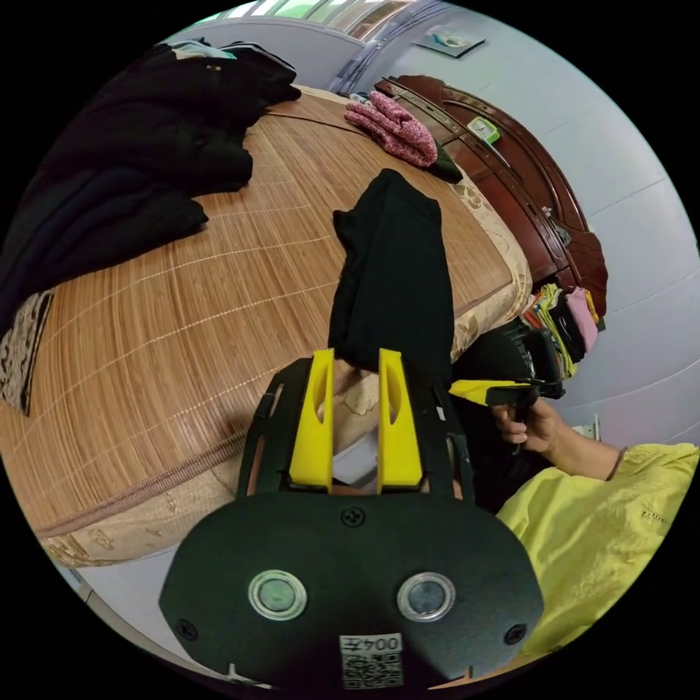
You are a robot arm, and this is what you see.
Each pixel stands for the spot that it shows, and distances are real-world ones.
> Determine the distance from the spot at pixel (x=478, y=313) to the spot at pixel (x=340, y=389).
around 432 mm
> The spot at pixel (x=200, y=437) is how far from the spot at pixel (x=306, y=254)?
around 243 mm
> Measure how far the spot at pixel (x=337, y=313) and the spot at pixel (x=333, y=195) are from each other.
around 263 mm
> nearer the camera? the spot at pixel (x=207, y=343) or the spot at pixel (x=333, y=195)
the spot at pixel (x=207, y=343)
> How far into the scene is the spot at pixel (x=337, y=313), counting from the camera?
around 234 mm
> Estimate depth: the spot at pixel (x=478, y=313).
around 457 mm
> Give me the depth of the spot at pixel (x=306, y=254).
around 250 mm
